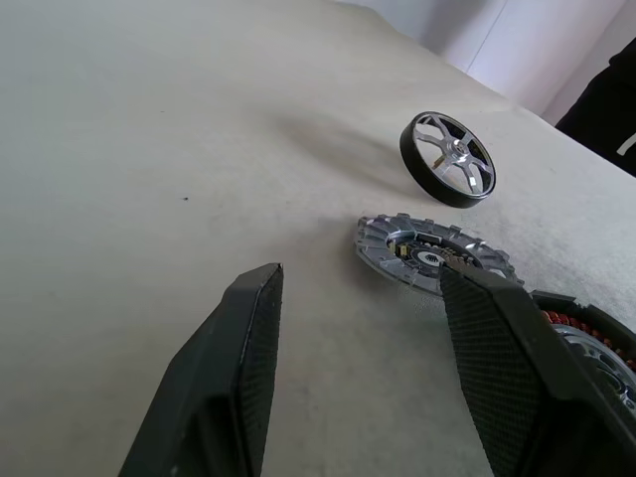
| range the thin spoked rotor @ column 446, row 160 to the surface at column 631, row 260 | 0.163 m |
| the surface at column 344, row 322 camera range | 0.160 m |
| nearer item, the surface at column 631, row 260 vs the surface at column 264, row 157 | the surface at column 264, row 157 |
